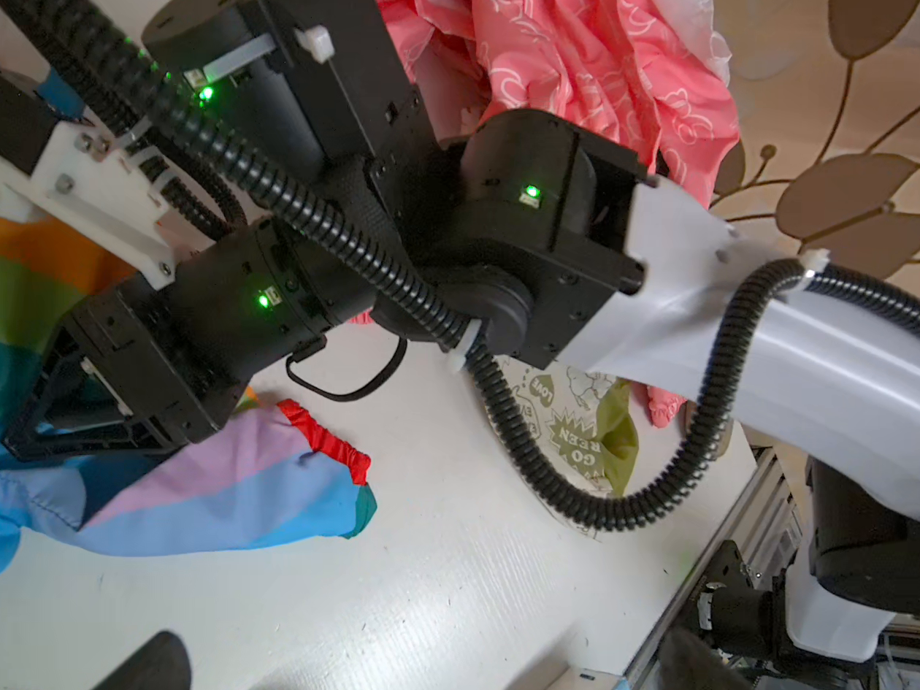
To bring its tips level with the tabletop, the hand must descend 23.4 cm.
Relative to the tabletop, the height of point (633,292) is 23.3 cm.
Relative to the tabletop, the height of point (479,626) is 0.0 cm.
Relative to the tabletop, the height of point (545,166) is 22.3 cm.
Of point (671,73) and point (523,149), point (523,149) is higher.
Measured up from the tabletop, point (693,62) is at 16.4 cm.
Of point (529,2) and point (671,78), point (671,78) is higher.
